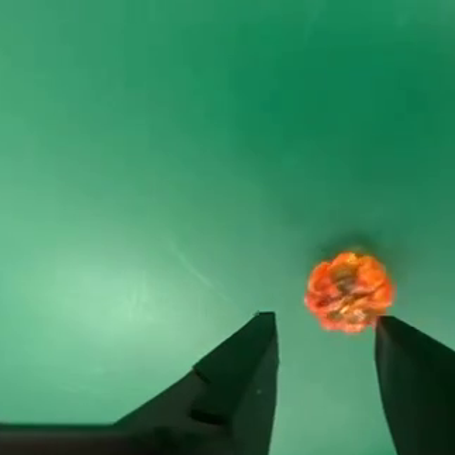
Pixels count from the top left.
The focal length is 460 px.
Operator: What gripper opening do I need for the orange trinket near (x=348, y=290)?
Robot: My estimate is 2.1 centimeters.
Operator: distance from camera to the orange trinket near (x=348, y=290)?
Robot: 10.7 centimeters, roughly.
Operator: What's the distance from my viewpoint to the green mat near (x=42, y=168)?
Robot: It's about 11.2 centimeters away.
